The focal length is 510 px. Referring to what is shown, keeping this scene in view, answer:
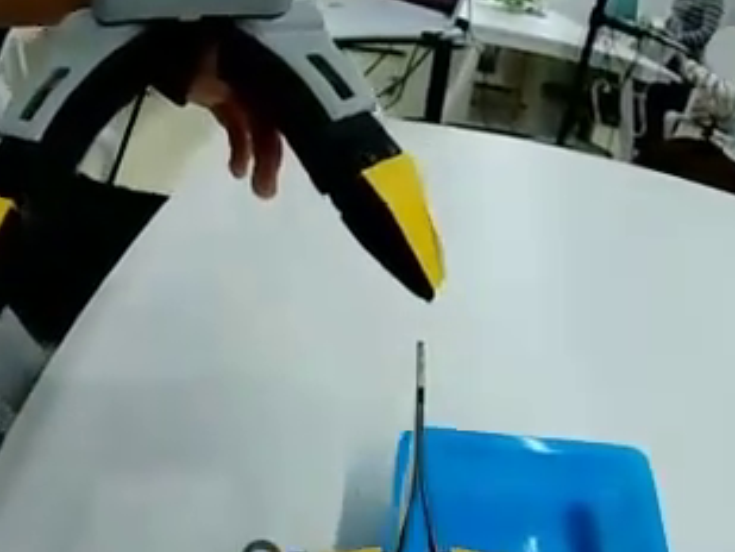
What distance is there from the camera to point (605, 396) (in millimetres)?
303

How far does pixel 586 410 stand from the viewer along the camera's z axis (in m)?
0.29

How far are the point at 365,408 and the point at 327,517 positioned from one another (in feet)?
0.24

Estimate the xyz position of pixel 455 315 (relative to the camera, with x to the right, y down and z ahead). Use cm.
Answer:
(6.4, 2.8, 36.0)

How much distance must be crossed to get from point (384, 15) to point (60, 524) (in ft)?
2.70

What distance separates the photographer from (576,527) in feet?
0.73

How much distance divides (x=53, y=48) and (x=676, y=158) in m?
2.22

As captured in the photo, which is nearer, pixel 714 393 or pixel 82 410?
pixel 82 410

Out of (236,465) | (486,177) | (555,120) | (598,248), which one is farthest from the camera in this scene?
(555,120)

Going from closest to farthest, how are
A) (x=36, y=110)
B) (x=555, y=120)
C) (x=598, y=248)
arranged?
(x=36, y=110)
(x=598, y=248)
(x=555, y=120)

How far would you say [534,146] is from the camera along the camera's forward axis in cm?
66.7

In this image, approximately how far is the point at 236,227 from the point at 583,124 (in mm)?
2195

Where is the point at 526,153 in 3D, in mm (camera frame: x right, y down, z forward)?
(210, -169, 639)

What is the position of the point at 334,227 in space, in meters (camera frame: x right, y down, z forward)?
(-0.030, -0.043, 0.442)

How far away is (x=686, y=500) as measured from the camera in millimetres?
235

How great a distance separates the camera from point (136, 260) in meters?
0.38

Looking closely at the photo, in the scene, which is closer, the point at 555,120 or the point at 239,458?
the point at 239,458

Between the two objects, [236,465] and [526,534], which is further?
[236,465]

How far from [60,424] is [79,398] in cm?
2.2

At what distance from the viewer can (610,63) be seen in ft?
5.80

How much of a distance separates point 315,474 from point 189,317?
0.496ft

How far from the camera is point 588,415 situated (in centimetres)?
29.0

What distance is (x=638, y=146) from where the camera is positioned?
2024 millimetres
